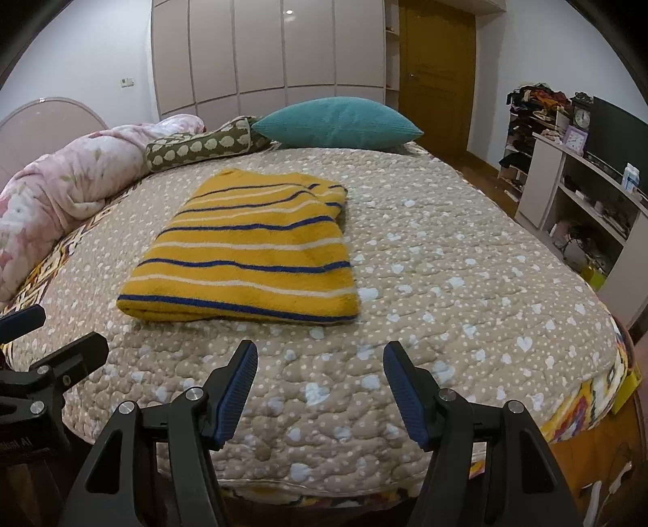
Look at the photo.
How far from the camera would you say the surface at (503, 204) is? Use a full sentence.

The surface at (503, 204) is at a depth of 1.588 metres.

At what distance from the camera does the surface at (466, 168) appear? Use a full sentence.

The surface at (466, 168) is at a depth of 2.178 metres.

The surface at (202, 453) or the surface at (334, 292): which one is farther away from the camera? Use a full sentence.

Comparing the surface at (202, 453) with the surface at (334, 292), the object at greater depth is the surface at (334, 292).

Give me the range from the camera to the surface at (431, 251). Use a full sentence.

The distance between the lens and the surface at (431, 251) is 0.258 metres.

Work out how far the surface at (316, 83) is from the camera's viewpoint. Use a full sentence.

The surface at (316, 83) appears at a camera distance of 1.612 metres.

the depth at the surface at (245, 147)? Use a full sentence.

The surface at (245, 147) sits 0.591 metres from the camera.

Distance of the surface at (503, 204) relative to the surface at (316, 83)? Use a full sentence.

The surface at (316, 83) and the surface at (503, 204) sit about 1.859 metres from each other.

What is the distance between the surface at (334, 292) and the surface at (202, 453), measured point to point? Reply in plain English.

Straight-line distance, the surface at (334, 292) to the surface at (202, 453): 0.146 metres.

